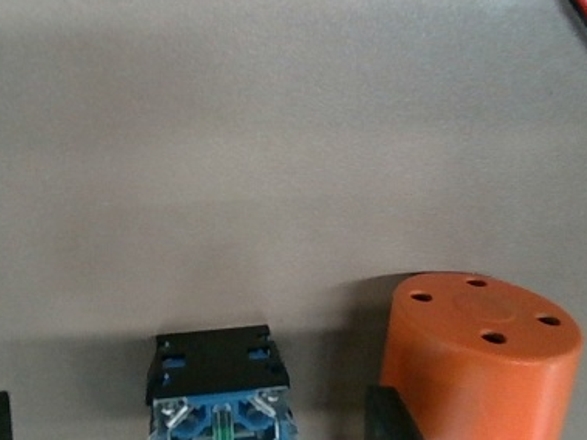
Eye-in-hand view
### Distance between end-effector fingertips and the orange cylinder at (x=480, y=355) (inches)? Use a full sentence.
Measured at the fingertips, my distance to the orange cylinder at (x=480, y=355) is 3.0 inches.

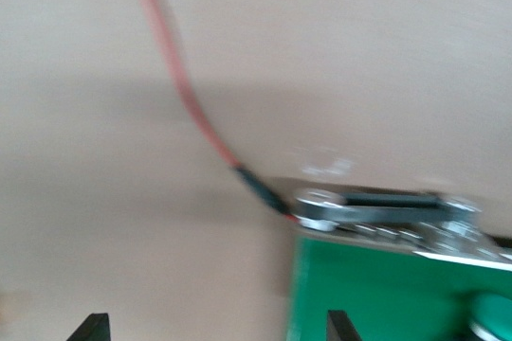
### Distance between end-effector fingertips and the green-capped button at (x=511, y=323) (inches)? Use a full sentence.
Measured at the fingertips, my distance to the green-capped button at (x=511, y=323) is 7.9 inches.

